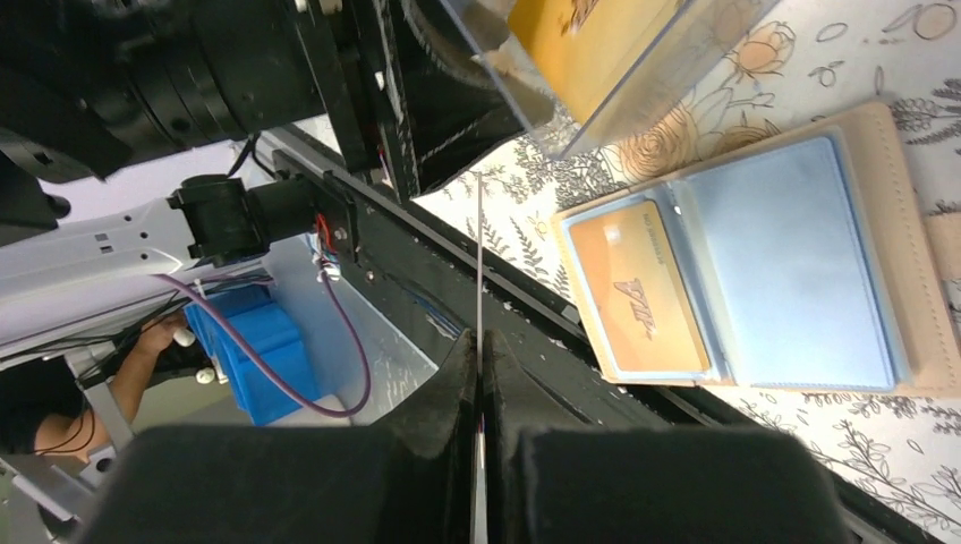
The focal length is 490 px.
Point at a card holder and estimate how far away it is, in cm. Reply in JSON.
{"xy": [811, 288], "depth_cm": 19.1}
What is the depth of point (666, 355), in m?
0.246
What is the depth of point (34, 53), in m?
0.129
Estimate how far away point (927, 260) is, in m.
0.161
